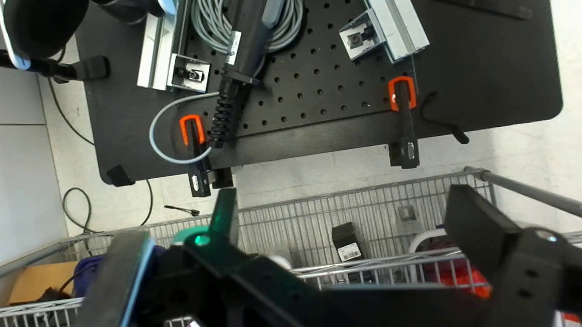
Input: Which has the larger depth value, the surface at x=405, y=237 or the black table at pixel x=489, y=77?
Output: the surface at x=405, y=237
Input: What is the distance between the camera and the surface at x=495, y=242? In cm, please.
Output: 13.2 centimeters
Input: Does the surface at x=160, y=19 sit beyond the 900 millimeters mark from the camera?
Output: no
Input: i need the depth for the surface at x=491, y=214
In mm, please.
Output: 135 millimeters
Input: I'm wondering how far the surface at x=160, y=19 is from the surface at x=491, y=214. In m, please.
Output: 0.446 meters
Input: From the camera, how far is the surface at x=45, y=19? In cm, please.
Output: 41.5 centimeters
